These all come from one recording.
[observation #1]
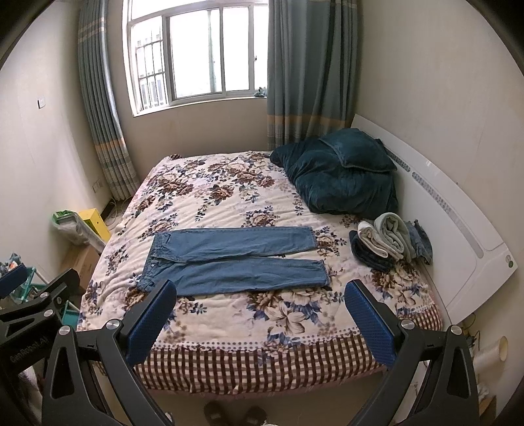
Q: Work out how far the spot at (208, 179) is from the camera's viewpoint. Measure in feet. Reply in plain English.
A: From the viewpoint of this photo, the spot at (208, 179) is 4.7 ft away.
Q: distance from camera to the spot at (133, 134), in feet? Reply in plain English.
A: From the lens, the spot at (133, 134) is about 5.5 ft away.
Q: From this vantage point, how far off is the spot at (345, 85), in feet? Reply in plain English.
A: The distance between the lens and the spot at (345, 85) is 4.7 ft.
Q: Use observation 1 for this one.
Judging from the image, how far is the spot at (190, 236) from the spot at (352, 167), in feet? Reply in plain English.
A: distance from the spot at (190, 236) to the spot at (352, 167) is roughly 3.3 ft
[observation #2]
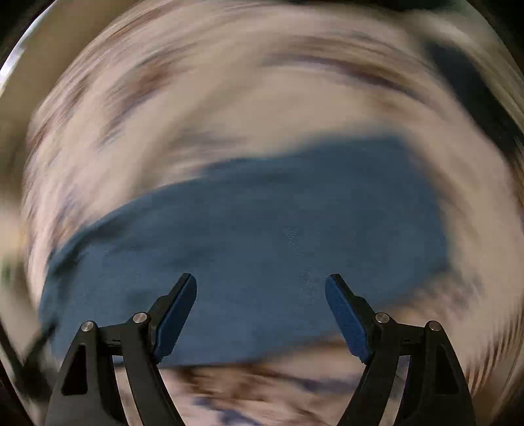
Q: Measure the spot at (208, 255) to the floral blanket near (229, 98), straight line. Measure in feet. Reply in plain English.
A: The floral blanket near (229, 98) lies at a distance from the spot at (208, 255) of about 0.4 ft.
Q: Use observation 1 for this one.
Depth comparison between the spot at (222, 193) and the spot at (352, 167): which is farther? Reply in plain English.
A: Given the spot at (222, 193) and the spot at (352, 167), the farther one from the lens is the spot at (222, 193).
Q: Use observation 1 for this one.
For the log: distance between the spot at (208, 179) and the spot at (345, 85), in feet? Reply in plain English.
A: The spot at (208, 179) and the spot at (345, 85) are 4.9 ft apart.
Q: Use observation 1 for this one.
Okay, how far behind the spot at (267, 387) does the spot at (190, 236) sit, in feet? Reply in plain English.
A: The offset in depth of the spot at (190, 236) relative to the spot at (267, 387) is 1.6 ft.
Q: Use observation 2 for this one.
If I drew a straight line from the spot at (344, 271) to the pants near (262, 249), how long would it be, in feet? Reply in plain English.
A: The direct distance between the spot at (344, 271) and the pants near (262, 249) works out to 0.2 ft.
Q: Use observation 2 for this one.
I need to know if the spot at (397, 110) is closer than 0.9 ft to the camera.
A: Yes
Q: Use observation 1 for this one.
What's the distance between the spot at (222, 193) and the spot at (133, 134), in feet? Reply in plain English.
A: The Euclidean distance from the spot at (222, 193) to the spot at (133, 134) measures 4.6 ft.
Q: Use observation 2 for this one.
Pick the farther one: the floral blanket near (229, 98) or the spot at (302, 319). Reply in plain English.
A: Of the floral blanket near (229, 98) and the spot at (302, 319), the one sitting further away is the floral blanket near (229, 98).
